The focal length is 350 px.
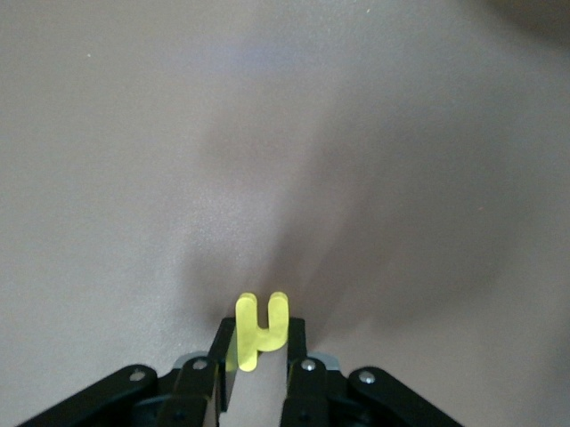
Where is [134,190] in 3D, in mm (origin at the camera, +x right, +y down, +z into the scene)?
(-69, -11, 156)

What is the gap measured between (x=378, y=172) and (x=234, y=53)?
8.2cm

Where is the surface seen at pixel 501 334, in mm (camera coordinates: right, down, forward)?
(98, 54, 156)

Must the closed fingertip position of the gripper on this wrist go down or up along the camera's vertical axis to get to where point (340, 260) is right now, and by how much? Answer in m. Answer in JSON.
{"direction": "up", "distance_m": 0.039}

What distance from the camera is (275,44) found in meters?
0.149

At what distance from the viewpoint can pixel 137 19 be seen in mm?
150

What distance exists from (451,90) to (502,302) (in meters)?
0.097

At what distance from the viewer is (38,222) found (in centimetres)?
15.8

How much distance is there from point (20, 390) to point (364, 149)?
0.199 meters

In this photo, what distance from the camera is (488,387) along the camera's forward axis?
0.158 meters

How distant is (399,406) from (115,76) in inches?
6.61

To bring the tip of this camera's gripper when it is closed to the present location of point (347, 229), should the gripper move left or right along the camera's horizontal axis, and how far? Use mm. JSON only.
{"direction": "right", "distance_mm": 38}

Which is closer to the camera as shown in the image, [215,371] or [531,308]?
[215,371]

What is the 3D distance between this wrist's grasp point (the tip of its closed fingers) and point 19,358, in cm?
11.8

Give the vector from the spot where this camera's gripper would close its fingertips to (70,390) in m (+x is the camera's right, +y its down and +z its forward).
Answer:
(-0.094, 0.025, 0.001)

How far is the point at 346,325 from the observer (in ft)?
0.517

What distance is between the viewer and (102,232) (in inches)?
6.21

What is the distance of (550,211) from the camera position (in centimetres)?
15.1

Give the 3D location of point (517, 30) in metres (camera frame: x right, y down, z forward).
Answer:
(0.098, -0.079, 0.146)

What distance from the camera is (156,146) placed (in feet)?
0.505

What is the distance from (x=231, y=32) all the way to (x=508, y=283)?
16.6cm

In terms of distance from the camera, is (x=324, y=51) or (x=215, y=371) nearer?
(x=215, y=371)

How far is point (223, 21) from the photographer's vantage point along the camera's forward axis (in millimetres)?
149

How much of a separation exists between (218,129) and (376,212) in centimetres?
7.9
